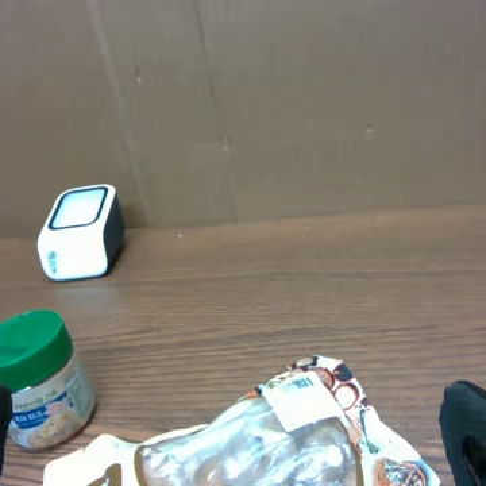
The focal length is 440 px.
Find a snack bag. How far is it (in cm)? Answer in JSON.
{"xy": [301, 434], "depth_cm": 26.2}
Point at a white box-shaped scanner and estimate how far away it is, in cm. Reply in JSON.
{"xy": [80, 243], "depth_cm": 54.9}
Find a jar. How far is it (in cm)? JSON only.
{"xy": [23, 353], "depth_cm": 29.9}
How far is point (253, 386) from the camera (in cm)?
34.9
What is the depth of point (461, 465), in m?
0.087
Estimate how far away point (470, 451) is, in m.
0.083
